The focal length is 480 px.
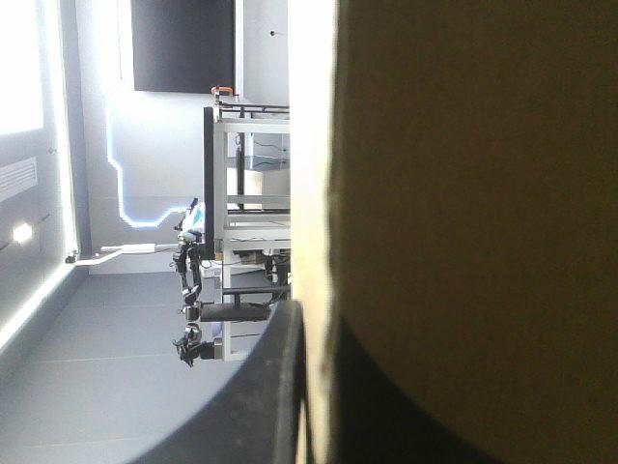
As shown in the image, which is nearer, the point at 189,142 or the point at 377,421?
the point at 377,421

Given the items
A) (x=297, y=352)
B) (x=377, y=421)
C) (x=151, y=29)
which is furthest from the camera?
(x=151, y=29)

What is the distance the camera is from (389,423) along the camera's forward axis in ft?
0.220

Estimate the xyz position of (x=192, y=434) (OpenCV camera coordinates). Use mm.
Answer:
(-15, 30, 65)

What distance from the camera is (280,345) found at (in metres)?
0.092

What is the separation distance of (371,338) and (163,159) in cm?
475.6

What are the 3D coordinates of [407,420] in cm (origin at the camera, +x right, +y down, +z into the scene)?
(1.4, 3.0, 6.8)

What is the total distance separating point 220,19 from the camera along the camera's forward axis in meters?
4.376

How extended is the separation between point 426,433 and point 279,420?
0.80 inches

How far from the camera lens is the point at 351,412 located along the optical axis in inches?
2.80

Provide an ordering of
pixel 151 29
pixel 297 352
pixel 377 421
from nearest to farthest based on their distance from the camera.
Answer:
1. pixel 377 421
2. pixel 297 352
3. pixel 151 29

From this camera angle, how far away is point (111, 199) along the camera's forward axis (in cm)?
466.1

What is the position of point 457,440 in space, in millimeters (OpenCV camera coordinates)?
(20, 30, 63)

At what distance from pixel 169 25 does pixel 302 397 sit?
4.732 m

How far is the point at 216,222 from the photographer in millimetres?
2743

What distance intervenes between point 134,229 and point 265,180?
1413 millimetres

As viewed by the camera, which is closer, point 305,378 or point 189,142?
point 305,378

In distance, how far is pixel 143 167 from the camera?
461.0 cm

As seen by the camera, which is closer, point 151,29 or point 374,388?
point 374,388

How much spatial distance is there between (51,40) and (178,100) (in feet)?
3.777

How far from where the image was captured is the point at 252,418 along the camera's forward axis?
2.73 inches

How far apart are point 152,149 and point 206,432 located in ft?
15.684

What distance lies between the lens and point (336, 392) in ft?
0.254
